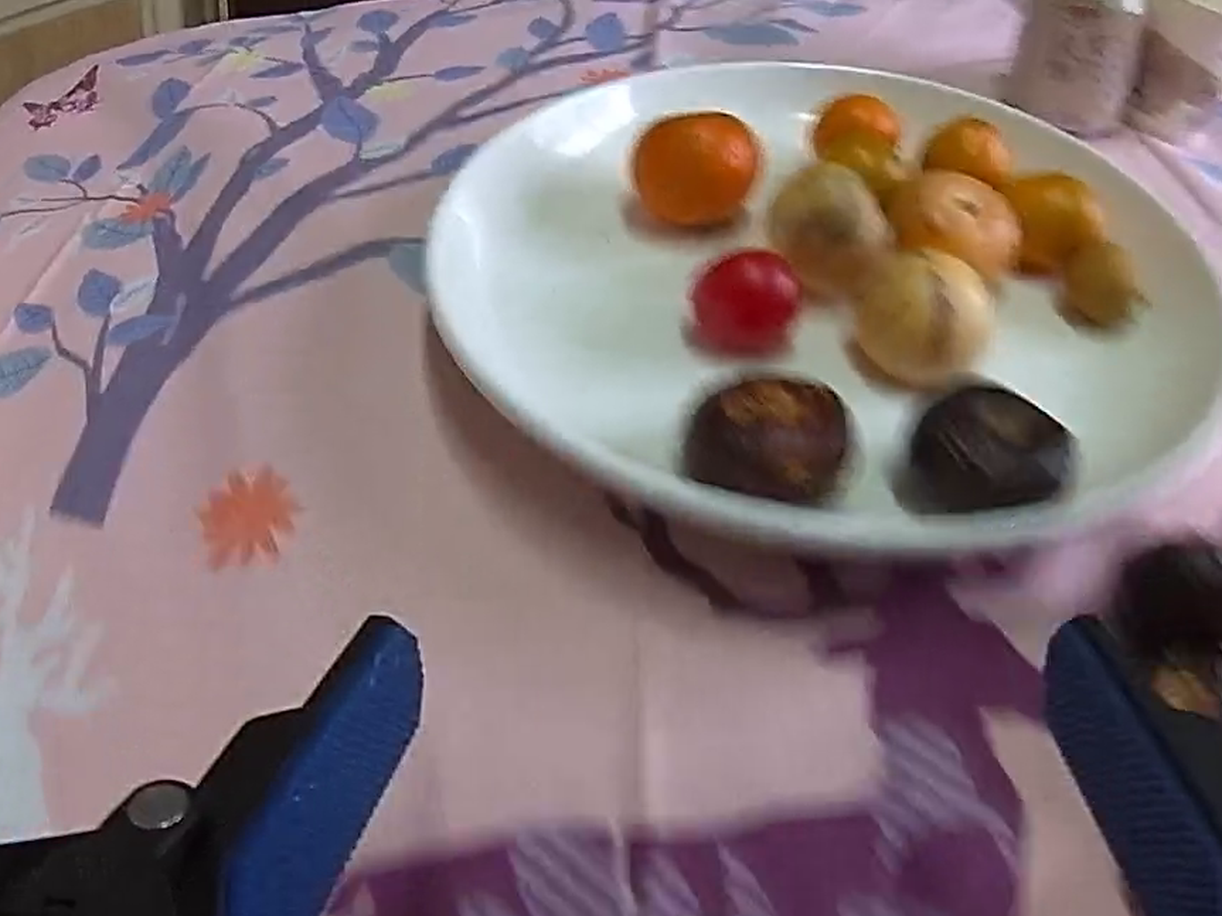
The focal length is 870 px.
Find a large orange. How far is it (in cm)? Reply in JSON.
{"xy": [691, 164], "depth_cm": 28.0}
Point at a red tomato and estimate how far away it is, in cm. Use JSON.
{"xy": [739, 299], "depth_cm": 25.0}
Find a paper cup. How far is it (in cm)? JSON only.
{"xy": [1204, 30], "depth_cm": 36.8}
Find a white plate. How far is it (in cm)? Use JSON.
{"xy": [558, 305], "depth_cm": 26.7}
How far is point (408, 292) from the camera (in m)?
0.274
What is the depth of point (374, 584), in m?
0.195
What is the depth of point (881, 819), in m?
0.163
